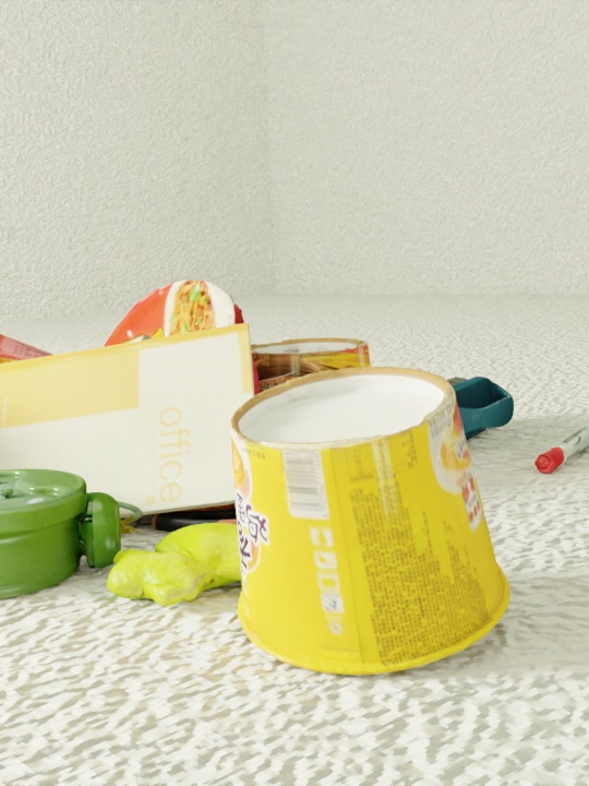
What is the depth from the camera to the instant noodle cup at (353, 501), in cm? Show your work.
Opposite edges: (370, 367), (370, 674)
Physical size across the view: about 15.3 cm
Apparent size = 674 - 367 = 307 px
Focal length: about 1000 px
Distance = focal length * physical size / apparent size = 1000 * 15.3 / 307 = 49.8 cm
